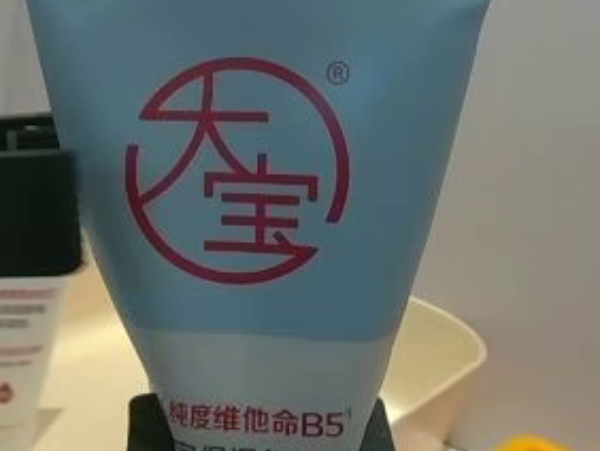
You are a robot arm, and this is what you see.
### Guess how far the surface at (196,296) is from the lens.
14.5 cm.

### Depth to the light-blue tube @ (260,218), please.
14.3 cm.

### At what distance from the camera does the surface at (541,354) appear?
50.8 cm.

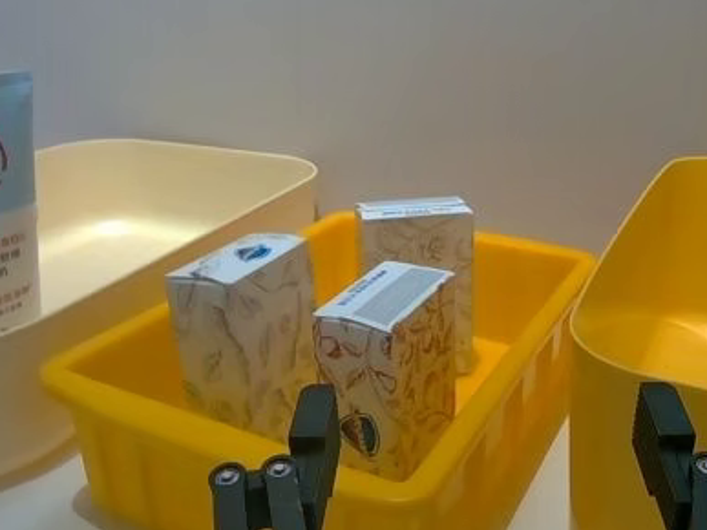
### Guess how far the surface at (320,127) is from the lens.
57.2 cm.

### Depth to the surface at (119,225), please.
66.5 cm.

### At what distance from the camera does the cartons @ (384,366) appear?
26.8 cm.

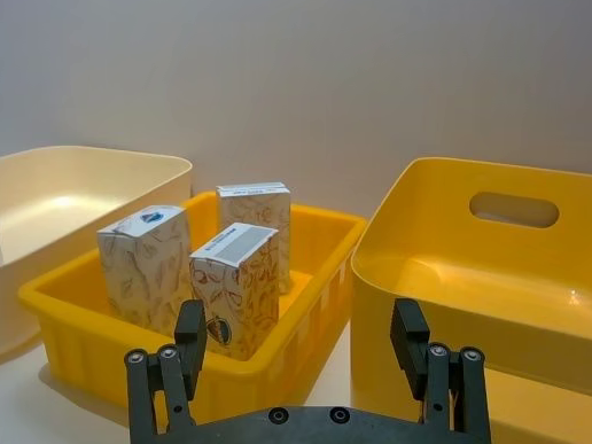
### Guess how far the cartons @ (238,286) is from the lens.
26.5 cm.

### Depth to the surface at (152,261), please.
30.5 cm.

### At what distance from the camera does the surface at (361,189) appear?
50.7 cm.

